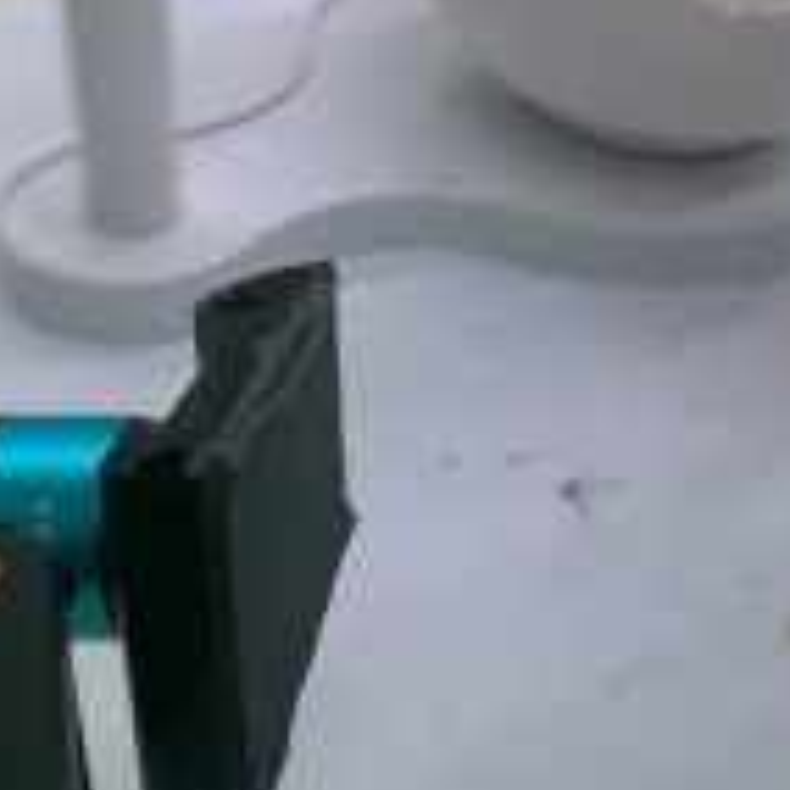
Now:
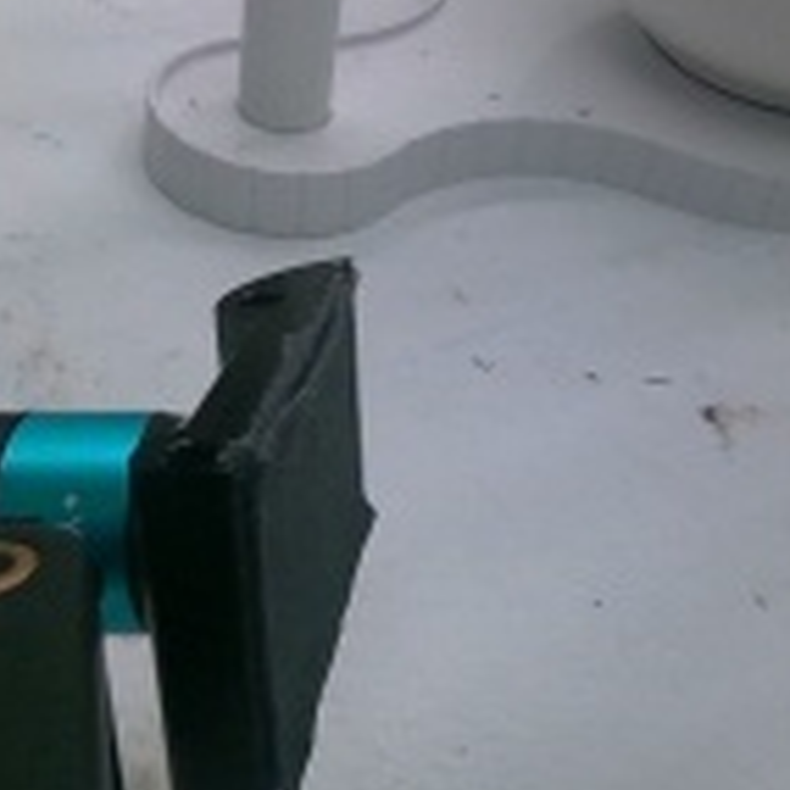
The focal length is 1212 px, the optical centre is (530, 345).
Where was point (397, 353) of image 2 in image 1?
hidden
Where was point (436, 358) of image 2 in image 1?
hidden
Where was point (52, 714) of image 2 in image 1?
on the gripper
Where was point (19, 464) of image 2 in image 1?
on the gripper
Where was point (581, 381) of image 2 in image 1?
[440, 467]
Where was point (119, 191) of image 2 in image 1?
out of view
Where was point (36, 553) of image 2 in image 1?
on the gripper
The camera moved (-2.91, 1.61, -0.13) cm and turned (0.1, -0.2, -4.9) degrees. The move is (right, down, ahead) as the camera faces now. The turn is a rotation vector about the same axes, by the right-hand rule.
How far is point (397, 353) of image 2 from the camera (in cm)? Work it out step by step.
Match in image 1: hidden, so can't triangulate
Depth by eye ≈ 23.6 cm
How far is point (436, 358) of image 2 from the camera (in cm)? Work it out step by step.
Match in image 1: hidden, so can't triangulate
Depth by eye ≈ 23.7 cm
